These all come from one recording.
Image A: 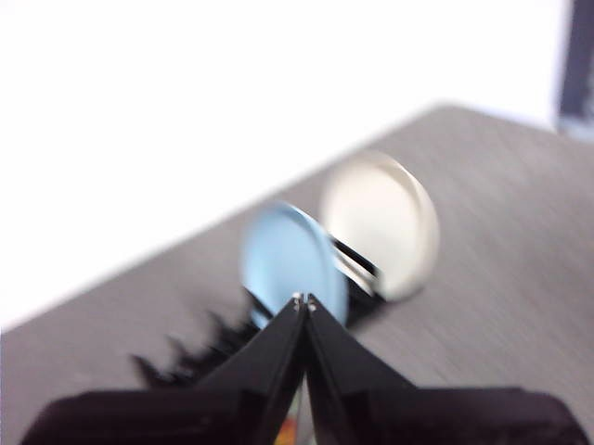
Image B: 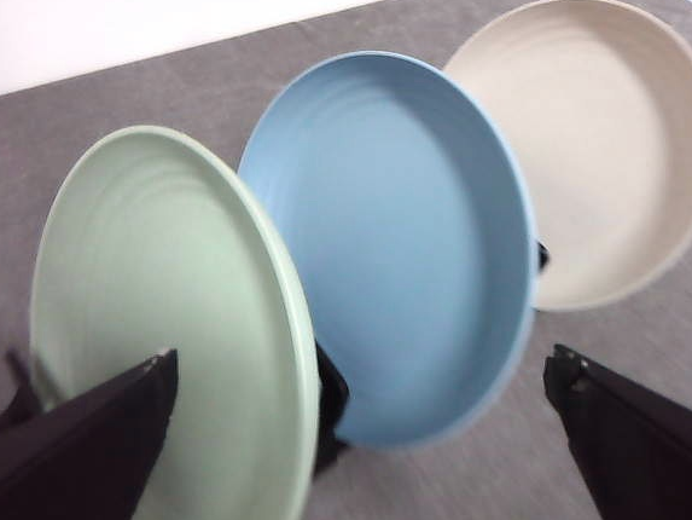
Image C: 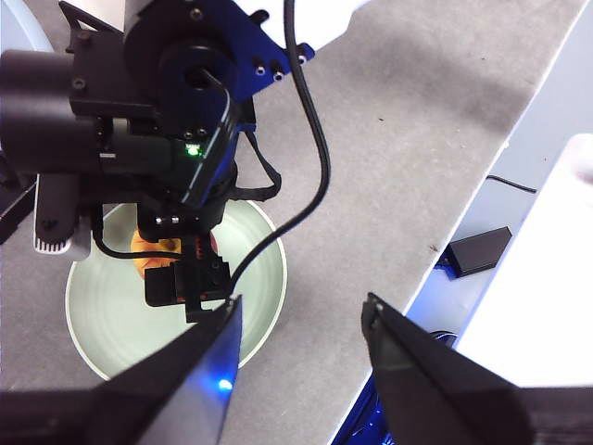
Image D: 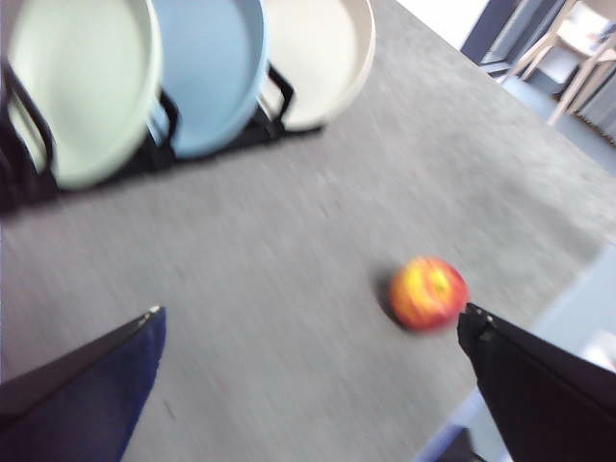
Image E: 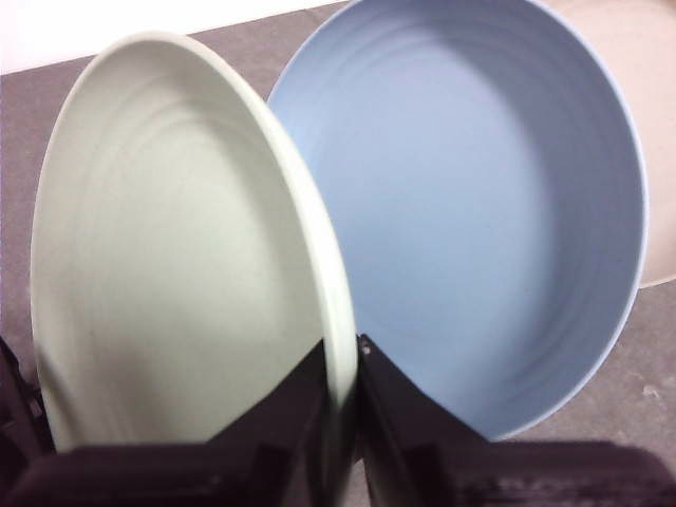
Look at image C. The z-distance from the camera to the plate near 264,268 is 41.2 centimeters.
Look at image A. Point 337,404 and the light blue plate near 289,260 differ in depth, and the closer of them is point 337,404.
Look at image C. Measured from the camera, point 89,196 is 24.1 centimeters away.
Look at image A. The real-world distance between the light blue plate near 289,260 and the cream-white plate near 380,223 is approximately 15.6 centimeters.
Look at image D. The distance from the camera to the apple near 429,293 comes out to 42.1 centimeters.
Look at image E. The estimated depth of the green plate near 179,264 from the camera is 18.0 centimeters.
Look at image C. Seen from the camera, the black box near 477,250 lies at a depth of 120.9 centimeters.
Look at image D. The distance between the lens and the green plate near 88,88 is 41.9 centimeters.
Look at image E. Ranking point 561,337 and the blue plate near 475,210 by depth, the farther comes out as the blue plate near 475,210.
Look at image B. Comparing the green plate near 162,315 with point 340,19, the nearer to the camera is the green plate near 162,315.
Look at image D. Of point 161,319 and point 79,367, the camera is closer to point 79,367.
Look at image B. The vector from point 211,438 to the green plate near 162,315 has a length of 6.1 centimeters.
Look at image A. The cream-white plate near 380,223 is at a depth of 61.1 centimeters.
